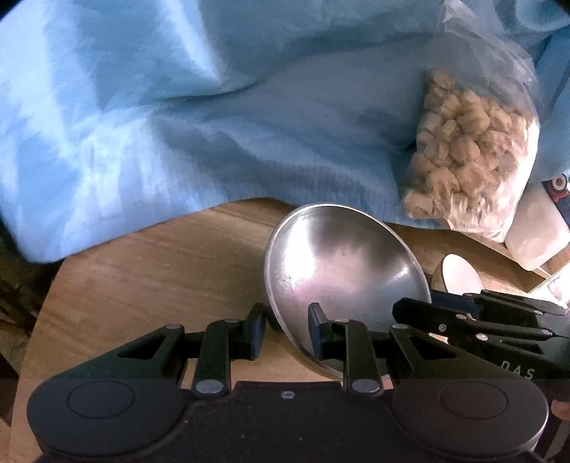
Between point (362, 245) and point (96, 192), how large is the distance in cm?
20.8

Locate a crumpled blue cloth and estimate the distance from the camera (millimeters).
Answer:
[214,107], 201 millimeters

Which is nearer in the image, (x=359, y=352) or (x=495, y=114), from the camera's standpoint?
(x=359, y=352)

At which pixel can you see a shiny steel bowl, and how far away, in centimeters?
(342,271), 18.7 centimeters

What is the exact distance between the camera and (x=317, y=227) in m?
0.179

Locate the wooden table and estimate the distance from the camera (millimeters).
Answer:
[160,271], 185 millimeters

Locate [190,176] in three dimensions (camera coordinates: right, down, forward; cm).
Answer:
(-8.5, -6.0, 21.6)

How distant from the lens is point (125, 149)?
17.4cm

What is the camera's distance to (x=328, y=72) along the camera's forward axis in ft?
0.705

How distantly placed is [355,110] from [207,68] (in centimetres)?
15.3

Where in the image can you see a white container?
(538, 232)

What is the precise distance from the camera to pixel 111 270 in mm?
170

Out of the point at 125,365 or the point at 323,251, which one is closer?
the point at 125,365

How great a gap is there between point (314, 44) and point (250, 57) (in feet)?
0.177

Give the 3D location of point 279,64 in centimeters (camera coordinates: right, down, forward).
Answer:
(-0.7, -15.5, 19.0)

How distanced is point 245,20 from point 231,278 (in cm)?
19.7

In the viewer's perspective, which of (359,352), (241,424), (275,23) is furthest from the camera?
(275,23)

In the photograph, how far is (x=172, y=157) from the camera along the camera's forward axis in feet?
0.666

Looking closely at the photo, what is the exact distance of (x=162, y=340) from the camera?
8.3 centimetres

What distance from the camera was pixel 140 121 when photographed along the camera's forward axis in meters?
0.174

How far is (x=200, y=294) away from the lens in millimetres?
187
